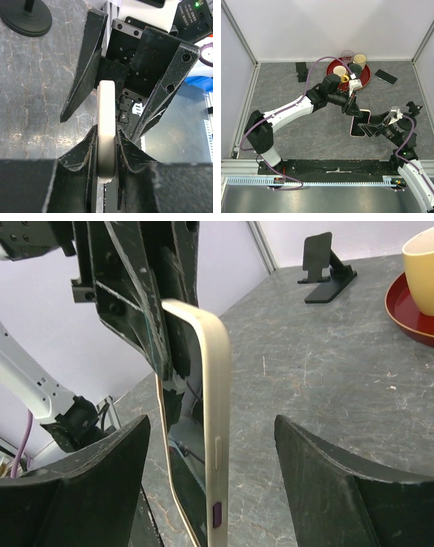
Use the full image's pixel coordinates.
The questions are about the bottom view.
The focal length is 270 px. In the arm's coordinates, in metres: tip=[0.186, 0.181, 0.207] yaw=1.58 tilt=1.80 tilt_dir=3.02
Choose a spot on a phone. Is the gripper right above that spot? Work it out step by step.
Phone: at (212, 445)
Spot straight below the gripper: (212, 421)
Offset right in the picture ≈ 0.011 m
Offset up in the picture ≈ -0.036 m
Picture right, in the arm's axes = (cos(yaw), sin(yaw)) = (cos(1.58), sin(1.58)) = (-0.009, 1.000)
Picture up, in the arm's axes = (-sin(yaw), cos(yaw)) = (-1.000, -0.009)
Move = offset right × picture right + offset up × picture up = 0.011 × (-0.009, 1.000) + (-0.036) × (-1.000, -0.009) = (0.036, 0.011) m
Target = tip + move = (0.186, 0.181) + (0.036, 0.011) = (0.222, 0.192) m
Distance to move = √(0.036² + 0.011²) = 0.038 m
Lined up (within 0.02 m)? 0.038 ≥ 0.02, so no
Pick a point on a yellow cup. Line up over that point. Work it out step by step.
Yellow cup: at (420, 262)
Spot straight below the gripper: (212, 421)
Offset right in the picture ≈ 0.253 m
Offset up in the picture ≈ 0.257 m
Picture right, in the arm's axes = (cos(yaw), sin(yaw)) = (cos(1.58), sin(1.58)) = (-0.009, 1.000)
Picture up, in the arm's axes = (-sin(yaw), cos(yaw)) = (-1.000, -0.009)
Move = offset right × picture right + offset up × picture up = 0.253 × (-0.009, 1.000) + 0.257 × (-1.000, -0.009) = (-0.259, 0.251) m
Target = tip + move = (0.186, 0.181) + (-0.259, 0.251) = (-0.073, 0.432) m
Distance to move = √((-0.259)² + 0.251²) = 0.361 m
Lined up already (within 0.02 m)? 0.361 ≥ 0.02, so no
